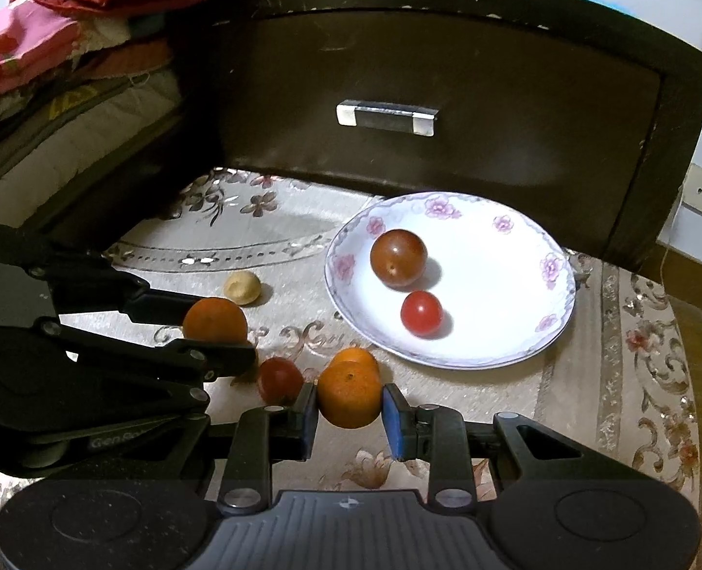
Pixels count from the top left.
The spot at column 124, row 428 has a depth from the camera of 8.1 cm.
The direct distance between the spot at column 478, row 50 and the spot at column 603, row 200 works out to 16.4 cm.
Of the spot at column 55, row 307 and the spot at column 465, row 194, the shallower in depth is the spot at column 55, row 307.
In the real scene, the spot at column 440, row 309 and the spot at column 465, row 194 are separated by 13.3 cm, point to point.
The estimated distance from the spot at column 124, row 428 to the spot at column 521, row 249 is 28.5 cm.
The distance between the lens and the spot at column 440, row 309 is 21.9 cm.
